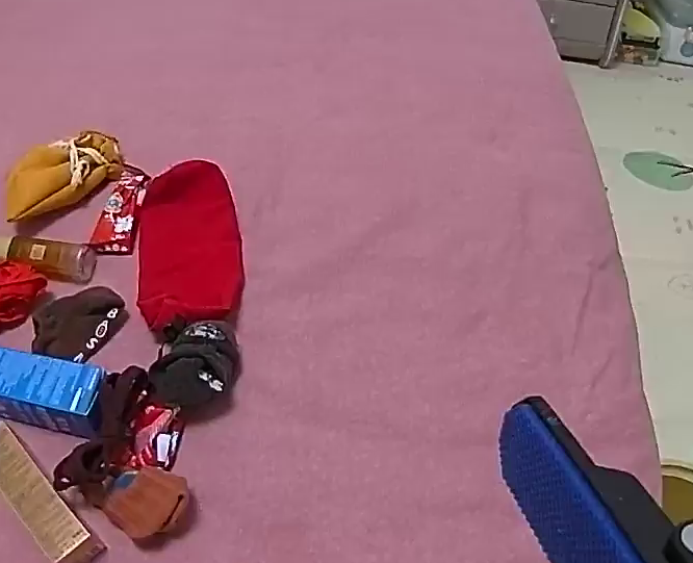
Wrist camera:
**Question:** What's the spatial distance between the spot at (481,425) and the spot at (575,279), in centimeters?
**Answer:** about 18.9 cm

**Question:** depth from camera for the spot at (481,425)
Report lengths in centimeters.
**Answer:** about 50.5 cm

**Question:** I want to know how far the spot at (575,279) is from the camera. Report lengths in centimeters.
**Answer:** about 60.0 cm

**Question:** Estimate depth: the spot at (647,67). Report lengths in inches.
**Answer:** about 69.2 in

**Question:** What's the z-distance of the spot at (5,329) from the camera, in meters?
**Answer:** about 0.539 m

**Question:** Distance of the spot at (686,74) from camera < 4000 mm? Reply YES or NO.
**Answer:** YES

